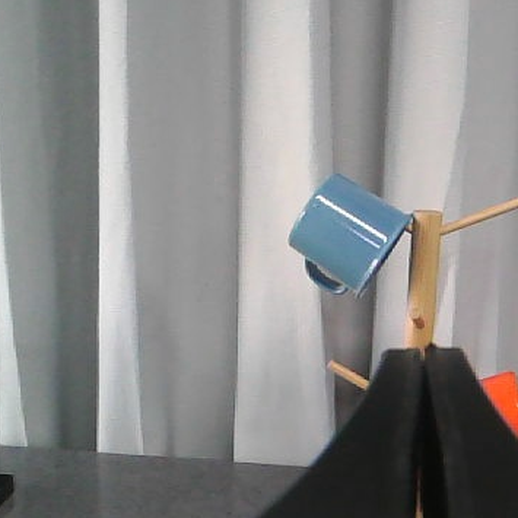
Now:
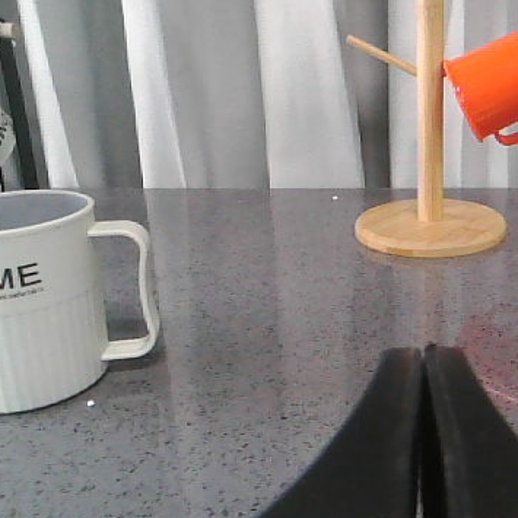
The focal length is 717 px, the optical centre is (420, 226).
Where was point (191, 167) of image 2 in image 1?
[151, 431]
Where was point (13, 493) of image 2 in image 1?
out of view
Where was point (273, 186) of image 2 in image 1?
[236, 457]
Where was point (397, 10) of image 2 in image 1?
[385, 292]
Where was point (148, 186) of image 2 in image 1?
[101, 449]
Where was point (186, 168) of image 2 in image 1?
[146, 436]
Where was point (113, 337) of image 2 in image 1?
out of view
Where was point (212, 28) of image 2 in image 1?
[190, 293]
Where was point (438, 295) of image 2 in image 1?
out of view
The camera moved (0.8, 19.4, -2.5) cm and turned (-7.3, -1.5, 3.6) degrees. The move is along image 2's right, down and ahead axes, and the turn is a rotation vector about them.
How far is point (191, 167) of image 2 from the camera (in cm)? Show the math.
In image 1: (151, 431)
Lens distortion: small
Without the rotation = (151, 431) rotated by (7.3, 1.5, -3.6) degrees = (190, 349)
Parallax in y = 349 - 167 = 182 px
Pixels from centre = 349 - 226 = 123 px
Depth = (focal length * move down - pixels from centre * move ahead) / parallax = (717 * 19.4 - 123 * (-2.5)) / 182 = (13909.8 - (-307.5)) / 182 = 14217.3 / 182 = 78.1 cm
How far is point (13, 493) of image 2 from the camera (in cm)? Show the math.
In image 1: out of view, so can't triangulate
Estimated depth ≈ 31.1 cm
